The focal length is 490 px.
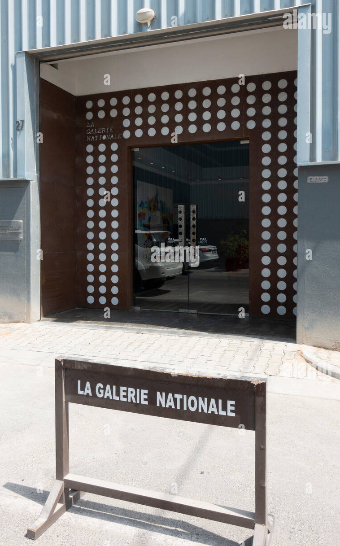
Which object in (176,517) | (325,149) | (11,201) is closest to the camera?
(176,517)

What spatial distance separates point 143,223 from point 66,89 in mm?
3305

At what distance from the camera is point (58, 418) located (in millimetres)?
3344

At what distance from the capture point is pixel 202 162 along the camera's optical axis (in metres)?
9.95

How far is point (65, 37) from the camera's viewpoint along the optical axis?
8.51m

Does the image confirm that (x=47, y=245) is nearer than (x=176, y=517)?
No

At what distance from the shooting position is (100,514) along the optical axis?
3181mm

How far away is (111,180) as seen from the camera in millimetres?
10604

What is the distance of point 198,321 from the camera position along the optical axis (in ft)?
30.5

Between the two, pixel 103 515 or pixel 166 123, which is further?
pixel 166 123

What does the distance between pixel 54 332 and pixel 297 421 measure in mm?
4963

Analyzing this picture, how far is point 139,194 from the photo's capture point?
34.9 ft

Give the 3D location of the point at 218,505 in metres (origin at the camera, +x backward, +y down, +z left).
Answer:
(-3.12, 1.49, -0.31)

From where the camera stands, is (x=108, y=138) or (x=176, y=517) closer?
(x=176, y=517)

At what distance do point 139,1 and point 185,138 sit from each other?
8.87 ft

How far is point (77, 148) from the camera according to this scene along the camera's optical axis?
35.7 feet

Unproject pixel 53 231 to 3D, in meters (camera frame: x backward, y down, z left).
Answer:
(-10.04, -0.84, 2.38)

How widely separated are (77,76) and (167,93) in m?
2.23

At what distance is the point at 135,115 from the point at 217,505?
8890 millimetres

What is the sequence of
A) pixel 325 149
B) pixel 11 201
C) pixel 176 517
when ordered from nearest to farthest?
pixel 176 517
pixel 325 149
pixel 11 201

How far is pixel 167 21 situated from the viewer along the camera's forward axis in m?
7.77

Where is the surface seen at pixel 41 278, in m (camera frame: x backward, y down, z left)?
(-9.67, 0.11, 2.52)

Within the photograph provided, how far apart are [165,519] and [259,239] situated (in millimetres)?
6938
